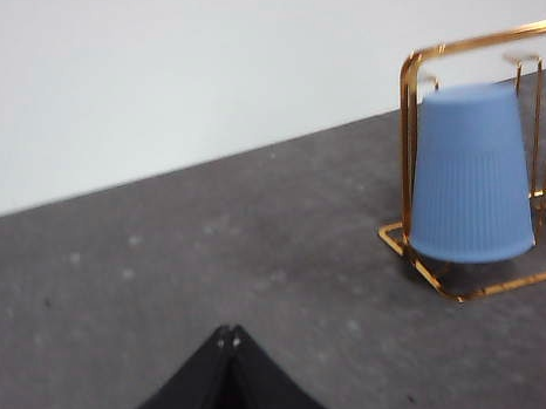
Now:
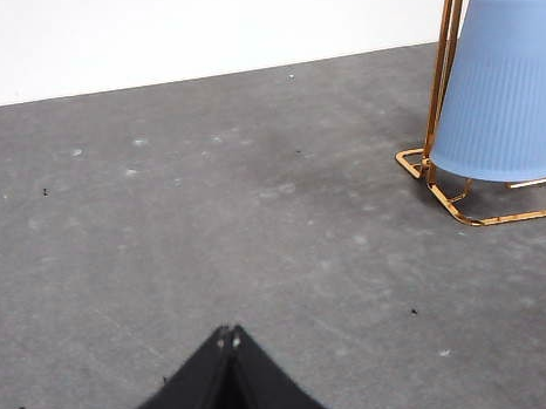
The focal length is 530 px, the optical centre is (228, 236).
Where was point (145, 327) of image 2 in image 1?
out of view
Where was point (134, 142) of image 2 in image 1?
[129, 241]
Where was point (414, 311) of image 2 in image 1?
[411, 398]
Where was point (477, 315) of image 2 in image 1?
[471, 398]
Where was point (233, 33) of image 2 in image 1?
[214, 122]
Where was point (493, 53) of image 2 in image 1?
[450, 148]
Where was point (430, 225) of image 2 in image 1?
[418, 304]
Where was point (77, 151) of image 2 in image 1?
[76, 257]
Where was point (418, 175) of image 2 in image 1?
[402, 252]
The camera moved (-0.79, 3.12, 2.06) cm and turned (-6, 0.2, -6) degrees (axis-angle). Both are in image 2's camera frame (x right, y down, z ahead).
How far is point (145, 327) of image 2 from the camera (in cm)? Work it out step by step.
Same point in image 1: out of view, so can't triangulate
Depth ≈ 31.1 cm
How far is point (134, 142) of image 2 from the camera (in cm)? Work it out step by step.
Same point in image 1: (129, 241)
Lens distortion: small
With the camera's turn undone = (129, 241) rotated by (6, -0.2, 6) degrees = (129, 175)
Disparity in y = 175 − 142 = 33 px
Pixels from centre = 175 − 236 = -61 px
Depth = (focal length × move down − pixels from centre × move ahead) ÷ disparity = (530 × 3.12 − (-61) × 2.06) ÷ 33 = (1653.6 − (-125.66)) ÷ 33 = 1779.26 ÷ 33 = 53.9 cm
